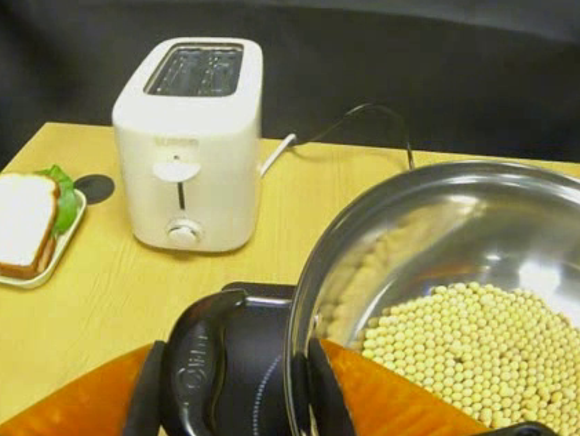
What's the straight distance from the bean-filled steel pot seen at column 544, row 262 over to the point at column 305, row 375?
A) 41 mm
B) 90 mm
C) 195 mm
C
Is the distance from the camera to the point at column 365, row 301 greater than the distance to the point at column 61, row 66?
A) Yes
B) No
B
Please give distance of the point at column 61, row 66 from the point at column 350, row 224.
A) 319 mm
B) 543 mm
B
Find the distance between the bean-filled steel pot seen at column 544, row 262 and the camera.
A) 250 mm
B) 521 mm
A
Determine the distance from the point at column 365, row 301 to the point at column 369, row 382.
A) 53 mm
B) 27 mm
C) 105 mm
C
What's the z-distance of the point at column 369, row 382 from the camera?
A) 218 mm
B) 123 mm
B
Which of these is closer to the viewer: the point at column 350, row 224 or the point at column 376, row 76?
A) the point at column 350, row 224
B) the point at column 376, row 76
A
